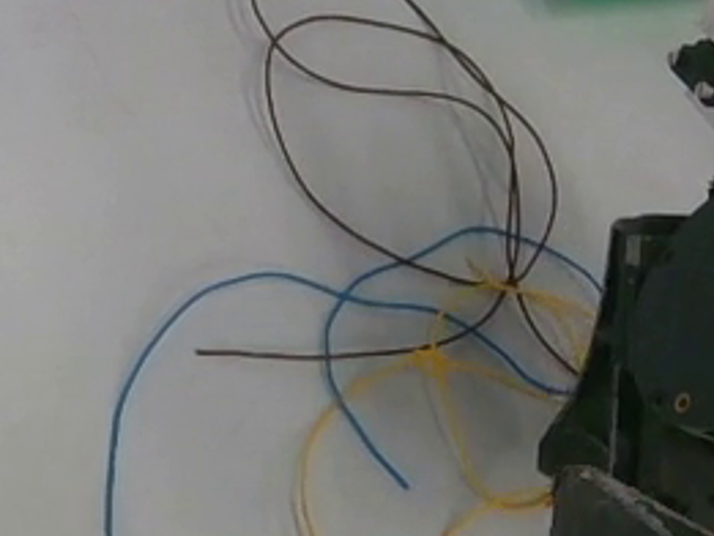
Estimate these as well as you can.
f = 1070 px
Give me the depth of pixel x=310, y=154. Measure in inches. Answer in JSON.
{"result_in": 18.4}
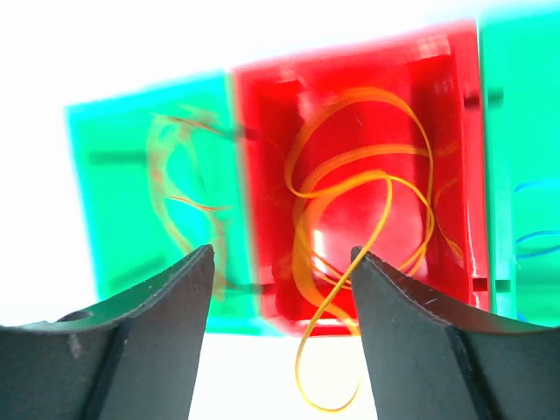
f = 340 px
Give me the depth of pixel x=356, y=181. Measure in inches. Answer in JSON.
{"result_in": 9.9}
